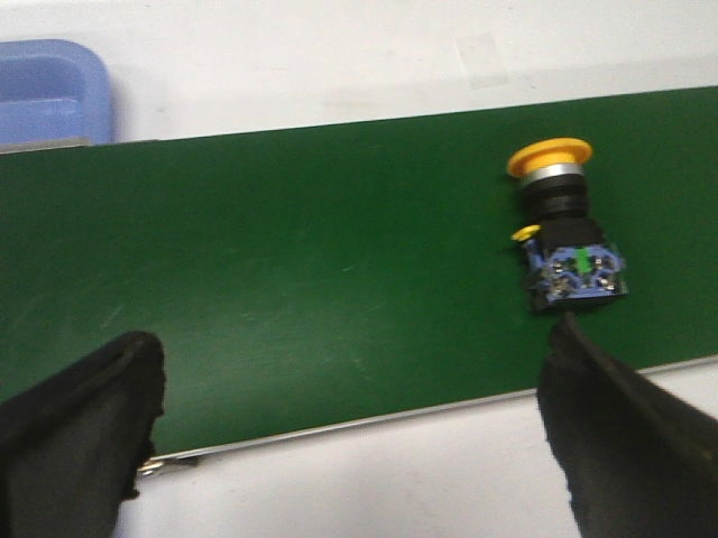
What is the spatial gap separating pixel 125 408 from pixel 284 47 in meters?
0.34

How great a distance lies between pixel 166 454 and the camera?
224 mm

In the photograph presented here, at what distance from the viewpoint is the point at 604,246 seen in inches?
10.13

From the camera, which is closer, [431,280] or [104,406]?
[104,406]

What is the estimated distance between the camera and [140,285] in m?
0.25

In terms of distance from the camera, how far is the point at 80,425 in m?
0.08

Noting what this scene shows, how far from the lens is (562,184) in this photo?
0.26 meters

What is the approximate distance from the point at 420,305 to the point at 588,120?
14.5 cm

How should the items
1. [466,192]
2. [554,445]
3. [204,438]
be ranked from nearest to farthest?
[554,445]
[204,438]
[466,192]

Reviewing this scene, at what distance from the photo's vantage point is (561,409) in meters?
0.10

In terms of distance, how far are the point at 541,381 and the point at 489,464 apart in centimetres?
21.0

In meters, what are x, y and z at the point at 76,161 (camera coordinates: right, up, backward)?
(-0.138, 0.040, -0.270)

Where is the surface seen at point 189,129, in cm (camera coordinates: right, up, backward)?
(-11.1, 7.4, -35.7)

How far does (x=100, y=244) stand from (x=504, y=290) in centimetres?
19.1

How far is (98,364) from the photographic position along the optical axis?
0.285 ft

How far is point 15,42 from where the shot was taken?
33.8 centimetres

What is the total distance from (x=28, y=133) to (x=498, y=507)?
1.149 feet

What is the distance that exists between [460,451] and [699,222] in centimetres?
17.2

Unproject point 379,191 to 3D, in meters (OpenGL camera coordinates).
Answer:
(0.010, 0.027, -0.279)

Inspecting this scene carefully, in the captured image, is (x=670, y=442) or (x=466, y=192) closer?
(x=670, y=442)

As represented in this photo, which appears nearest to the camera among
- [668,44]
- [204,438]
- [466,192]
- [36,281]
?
[204,438]

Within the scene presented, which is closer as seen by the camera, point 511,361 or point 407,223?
point 511,361

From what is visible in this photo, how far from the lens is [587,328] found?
0.855 feet
